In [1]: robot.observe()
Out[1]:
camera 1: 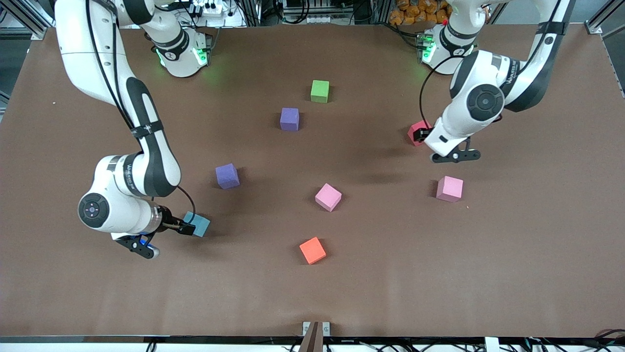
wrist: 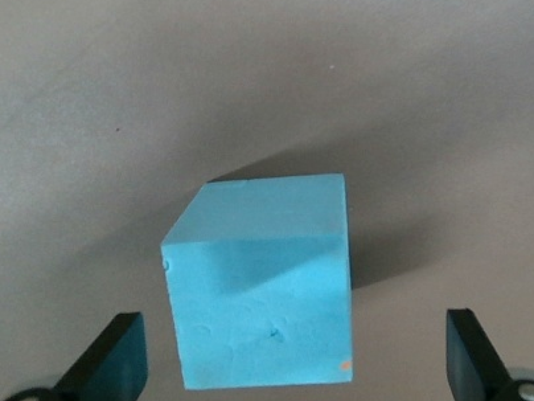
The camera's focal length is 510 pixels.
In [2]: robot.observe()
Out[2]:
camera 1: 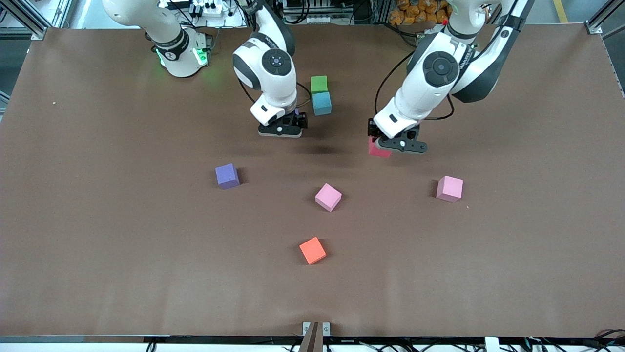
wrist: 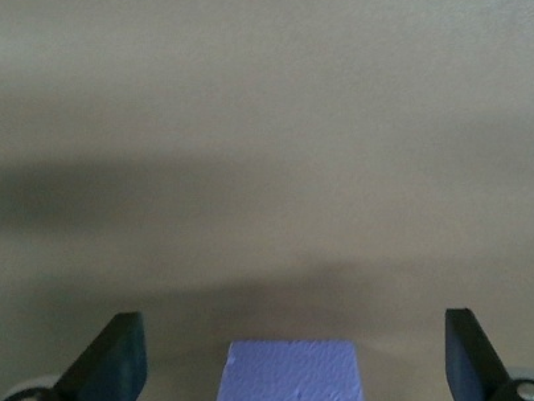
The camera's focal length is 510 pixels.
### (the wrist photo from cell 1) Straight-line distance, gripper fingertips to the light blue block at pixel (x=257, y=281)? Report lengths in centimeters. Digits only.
1.8

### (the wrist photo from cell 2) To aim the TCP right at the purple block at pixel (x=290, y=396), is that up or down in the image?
down

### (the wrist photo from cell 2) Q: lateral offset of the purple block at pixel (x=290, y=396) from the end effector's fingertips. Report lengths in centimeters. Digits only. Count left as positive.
0.6

